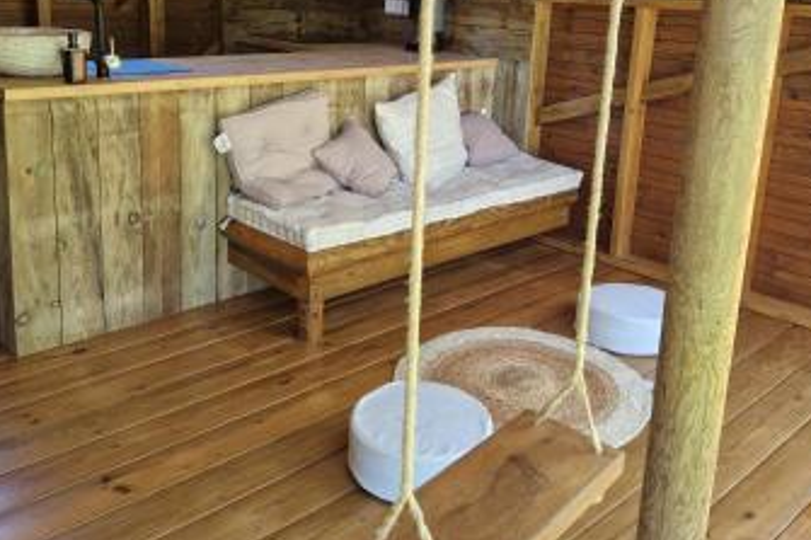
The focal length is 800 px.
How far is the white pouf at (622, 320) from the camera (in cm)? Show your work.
Edges: (588, 320), (663, 320)
Real size ≈ 29.6 cm
Apparent size = 663 − 588 = 75 px
Distance from the camera = focal length × real size / apparent size = 800 × 29.6 / 75 = 315.7 cm
